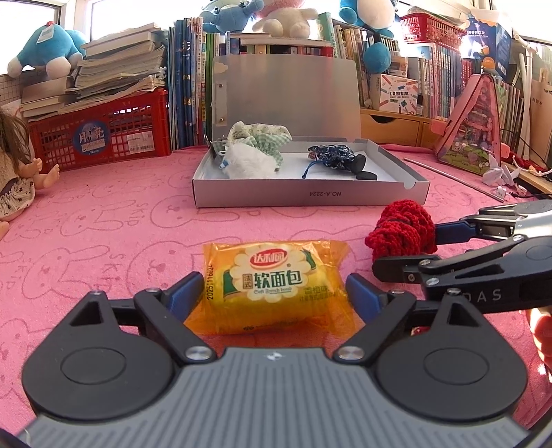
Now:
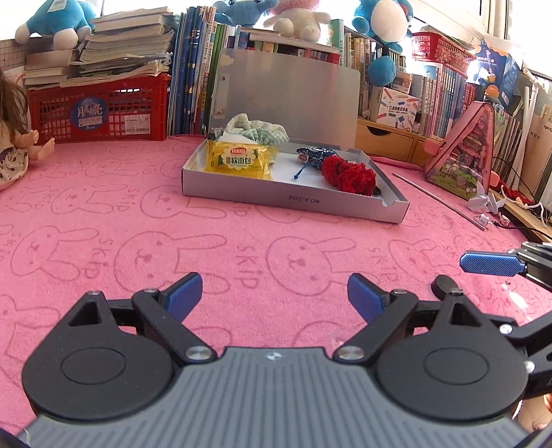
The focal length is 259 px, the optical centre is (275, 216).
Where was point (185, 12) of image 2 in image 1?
[172, 26]
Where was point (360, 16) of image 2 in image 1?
[346, 7]
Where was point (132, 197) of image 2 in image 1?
[142, 211]
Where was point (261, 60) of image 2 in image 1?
[255, 63]
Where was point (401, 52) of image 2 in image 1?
[392, 37]
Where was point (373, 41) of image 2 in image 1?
[364, 30]
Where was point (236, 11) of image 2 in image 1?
[223, 19]
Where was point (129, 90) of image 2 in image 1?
[128, 110]
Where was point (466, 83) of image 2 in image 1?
[461, 59]
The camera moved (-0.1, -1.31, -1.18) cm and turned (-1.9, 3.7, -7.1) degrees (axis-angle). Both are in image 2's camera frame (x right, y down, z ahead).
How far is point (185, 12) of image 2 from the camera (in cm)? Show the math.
Match in image 1: (172, 26)
Lens distortion: too large to triangulate
Estimated depth: about 37.3 cm
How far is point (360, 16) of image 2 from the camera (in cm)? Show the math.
Match in image 1: (346, 7)
Lens distortion: too large to triangulate
Estimated depth: about 47.3 cm
